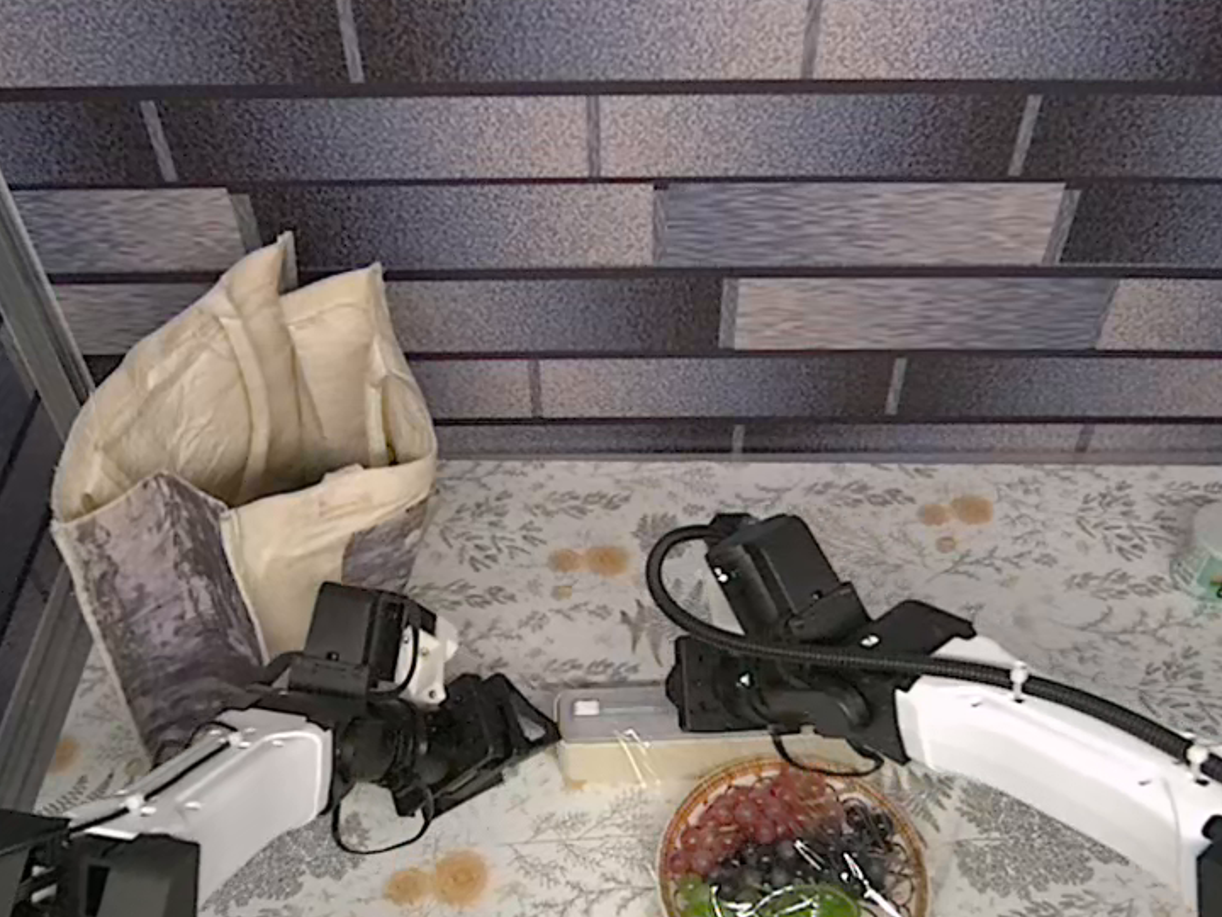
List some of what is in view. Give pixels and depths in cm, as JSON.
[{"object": "red grape bunch", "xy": [740, 814], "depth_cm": 93.1}]
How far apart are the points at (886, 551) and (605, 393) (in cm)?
31.5
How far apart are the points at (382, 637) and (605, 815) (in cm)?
28.8
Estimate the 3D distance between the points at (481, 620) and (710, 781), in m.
0.279
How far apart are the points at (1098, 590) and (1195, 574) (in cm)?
8.3
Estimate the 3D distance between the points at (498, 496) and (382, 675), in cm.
44.5
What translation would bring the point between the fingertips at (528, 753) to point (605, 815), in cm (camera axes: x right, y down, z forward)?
5.7, 5.8, 5.1
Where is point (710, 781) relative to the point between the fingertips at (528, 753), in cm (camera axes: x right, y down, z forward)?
14.0, 2.7, 2.8
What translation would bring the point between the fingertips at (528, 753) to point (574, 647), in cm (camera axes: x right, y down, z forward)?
2.8, -7.1, 15.6
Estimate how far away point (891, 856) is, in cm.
93.1
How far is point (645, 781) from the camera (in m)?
0.953
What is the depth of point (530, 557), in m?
1.167
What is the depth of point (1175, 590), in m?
1.136
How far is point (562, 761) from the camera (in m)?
0.995
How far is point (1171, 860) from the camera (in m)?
0.528
